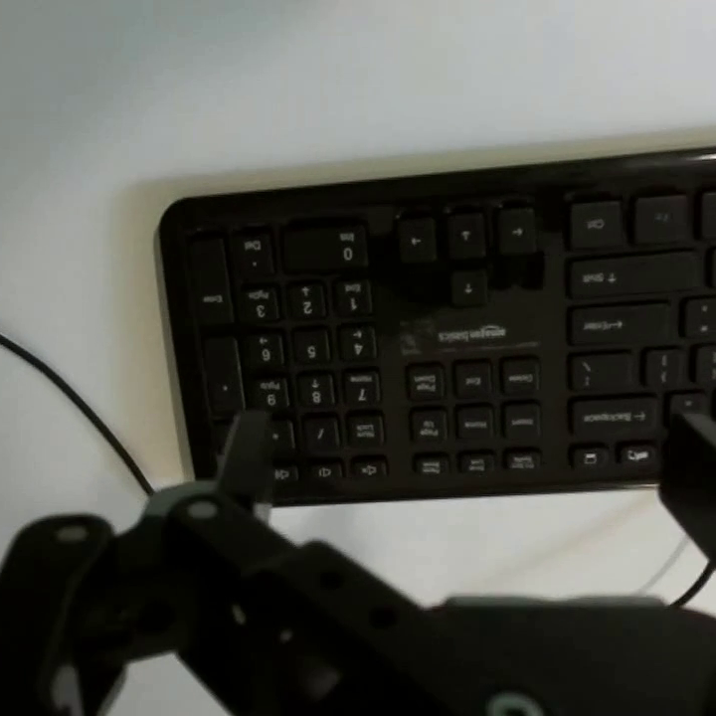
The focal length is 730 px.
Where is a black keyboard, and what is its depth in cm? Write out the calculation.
Location: (472, 324)
Endpoints: (556, 164), (587, 488)
Size in the image = sqrt((587 - 556)^2 + (488 - 164)^2) = 325 px
Physical size: about 13.3 cm
Distance from the camera = focal length * physical size / size in the image = 730 * 13.3 / 325 = 29.9 cm
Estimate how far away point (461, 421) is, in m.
0.300
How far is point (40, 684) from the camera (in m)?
0.080
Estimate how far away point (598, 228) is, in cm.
27.5
